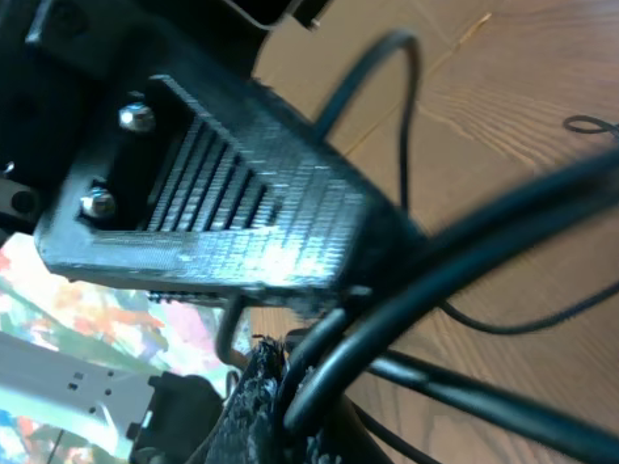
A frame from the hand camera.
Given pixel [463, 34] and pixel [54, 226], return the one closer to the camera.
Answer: The closer one is pixel [54, 226].
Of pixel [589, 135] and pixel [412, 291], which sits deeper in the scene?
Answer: My answer is pixel [589, 135].
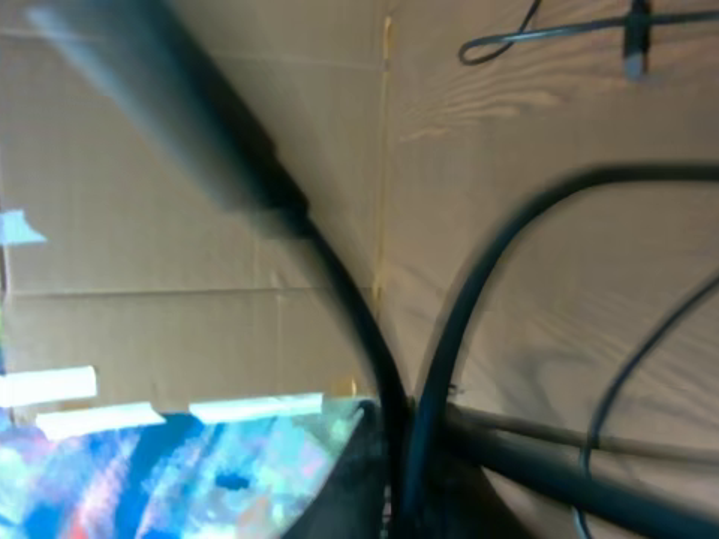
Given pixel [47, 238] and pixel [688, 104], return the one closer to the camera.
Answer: The closer one is pixel [688, 104].
